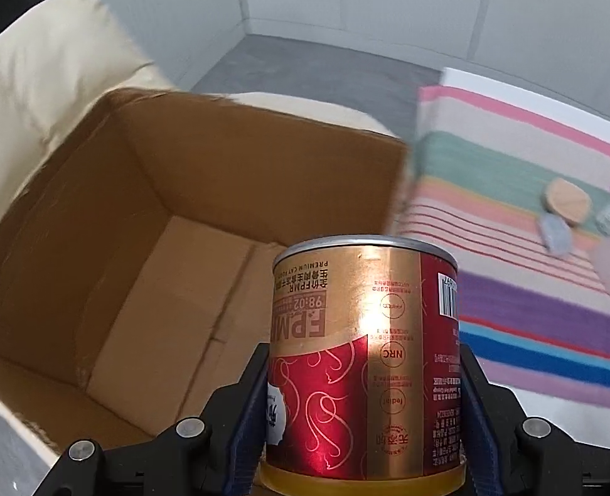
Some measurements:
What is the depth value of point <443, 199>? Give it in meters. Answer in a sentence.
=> In camera coordinates, point <443, 199> has a depth of 0.432 m.
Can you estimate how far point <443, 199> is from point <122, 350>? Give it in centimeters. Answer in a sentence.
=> Going straight from point <122, 350> to point <443, 199> covers 42.3 cm.
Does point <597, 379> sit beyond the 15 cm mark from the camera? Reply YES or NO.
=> YES
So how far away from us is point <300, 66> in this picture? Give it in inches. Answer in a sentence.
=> Measured from the camera, point <300, 66> is 50.6 in away.
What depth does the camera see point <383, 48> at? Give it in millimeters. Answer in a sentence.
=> Point <383, 48> is at a depth of 1248 mm.
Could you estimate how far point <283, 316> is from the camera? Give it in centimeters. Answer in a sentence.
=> Seen from the camera, point <283, 316> lies at a depth of 9.6 cm.
